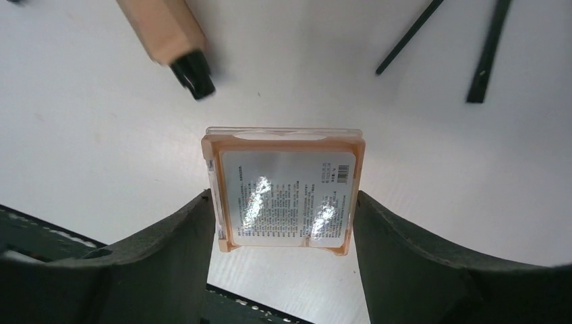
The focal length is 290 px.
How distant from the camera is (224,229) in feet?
0.452

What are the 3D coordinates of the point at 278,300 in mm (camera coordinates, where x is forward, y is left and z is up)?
(280, 10, -133)

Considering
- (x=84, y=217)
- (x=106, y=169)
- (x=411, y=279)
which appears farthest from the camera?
(x=84, y=217)

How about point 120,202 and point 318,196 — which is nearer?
point 318,196

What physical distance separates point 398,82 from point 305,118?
0.070 m

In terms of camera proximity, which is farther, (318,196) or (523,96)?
(523,96)

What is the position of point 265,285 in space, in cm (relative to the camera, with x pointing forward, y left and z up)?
(27.6, 2.2, -11.8)

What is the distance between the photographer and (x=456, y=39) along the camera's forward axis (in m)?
0.189

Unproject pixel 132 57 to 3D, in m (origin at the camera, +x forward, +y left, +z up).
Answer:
(0.223, 0.120, 0.081)

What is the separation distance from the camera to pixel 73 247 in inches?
11.40

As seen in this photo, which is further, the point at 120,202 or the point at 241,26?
the point at 120,202

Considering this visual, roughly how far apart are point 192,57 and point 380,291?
0.176m

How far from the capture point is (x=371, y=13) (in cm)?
19.1

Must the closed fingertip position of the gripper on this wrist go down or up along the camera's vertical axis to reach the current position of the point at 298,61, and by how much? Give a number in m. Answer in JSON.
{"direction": "up", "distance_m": 0.089}

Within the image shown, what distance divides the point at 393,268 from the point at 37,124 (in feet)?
1.013

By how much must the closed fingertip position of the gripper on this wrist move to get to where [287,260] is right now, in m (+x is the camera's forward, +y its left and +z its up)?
(0.114, -0.001, -0.073)

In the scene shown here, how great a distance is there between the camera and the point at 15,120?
255mm

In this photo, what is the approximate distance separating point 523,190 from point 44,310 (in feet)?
0.895

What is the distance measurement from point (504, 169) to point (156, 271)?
0.778 ft

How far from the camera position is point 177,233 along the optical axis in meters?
0.092

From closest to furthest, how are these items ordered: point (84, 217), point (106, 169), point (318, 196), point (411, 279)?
point (411, 279) < point (318, 196) < point (106, 169) < point (84, 217)

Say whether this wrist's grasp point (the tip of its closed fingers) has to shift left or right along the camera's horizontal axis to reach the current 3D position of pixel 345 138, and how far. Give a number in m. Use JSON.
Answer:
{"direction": "right", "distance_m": 0.025}

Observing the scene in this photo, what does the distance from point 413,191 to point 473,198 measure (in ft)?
0.150

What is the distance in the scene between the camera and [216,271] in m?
0.279

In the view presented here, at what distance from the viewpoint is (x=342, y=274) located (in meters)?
0.260

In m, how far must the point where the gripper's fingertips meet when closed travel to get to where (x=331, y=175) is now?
0.035

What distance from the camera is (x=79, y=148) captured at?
25.5 cm
